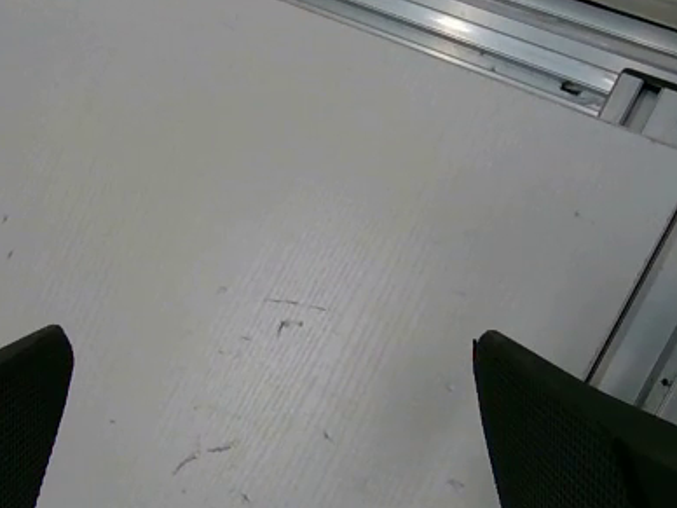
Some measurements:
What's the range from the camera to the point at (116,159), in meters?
0.363 meters
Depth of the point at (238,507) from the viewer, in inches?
12.4 inches
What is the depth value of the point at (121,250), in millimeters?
354 millimeters
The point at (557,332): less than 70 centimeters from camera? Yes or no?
Yes
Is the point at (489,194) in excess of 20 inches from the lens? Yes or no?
No
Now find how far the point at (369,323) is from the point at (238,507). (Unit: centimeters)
10.6 centimeters
